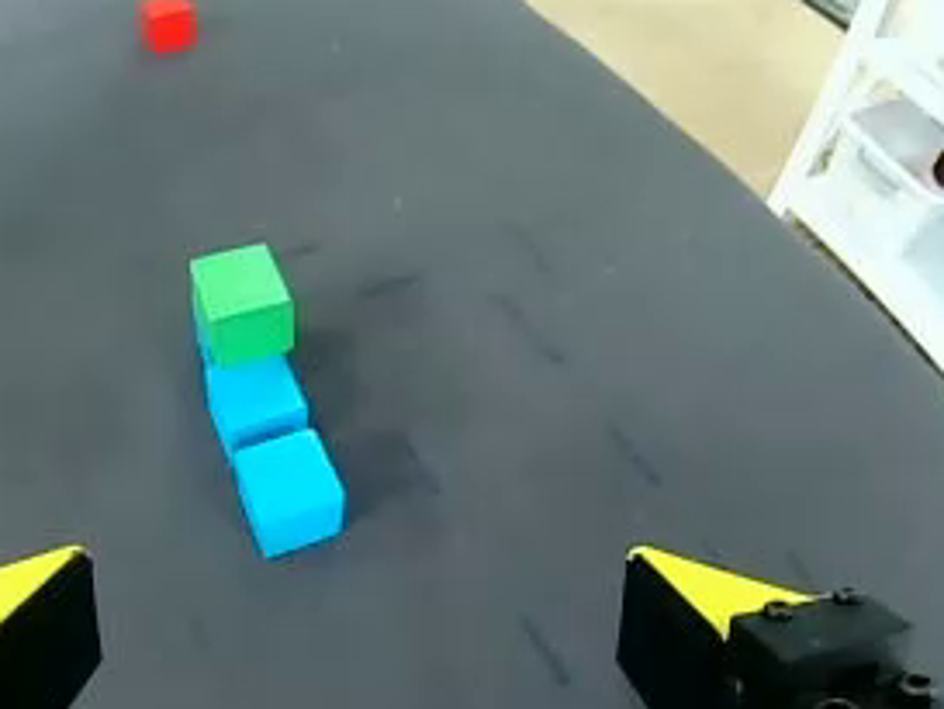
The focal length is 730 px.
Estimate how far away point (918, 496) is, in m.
0.284
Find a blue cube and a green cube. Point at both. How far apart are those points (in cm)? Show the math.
Blue cube: at (288, 485), depth: about 23.6 cm
Green cube: at (243, 309), depth: about 24.9 cm
Offset across the image: about 6.1 cm
Depth offset = 24.9 - 23.6 = 1.3 cm
Distance = sqrt(offset across the image^2 + depth offset^2) = sqrt(6.1^2 + 1.3^2) = 6.2 cm
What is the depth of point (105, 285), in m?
0.325
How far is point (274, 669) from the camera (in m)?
0.221
